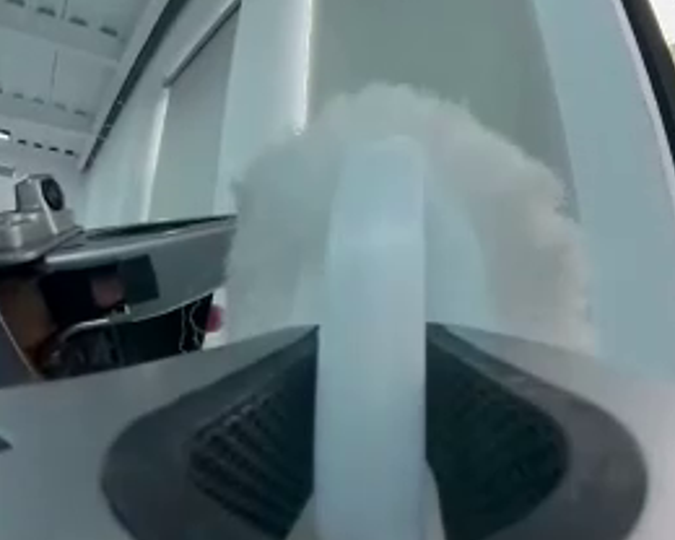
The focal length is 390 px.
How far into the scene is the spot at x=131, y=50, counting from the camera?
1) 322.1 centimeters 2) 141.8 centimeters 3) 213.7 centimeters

3

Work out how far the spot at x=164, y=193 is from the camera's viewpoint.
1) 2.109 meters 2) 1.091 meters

1

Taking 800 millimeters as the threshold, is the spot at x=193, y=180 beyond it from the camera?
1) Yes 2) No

1

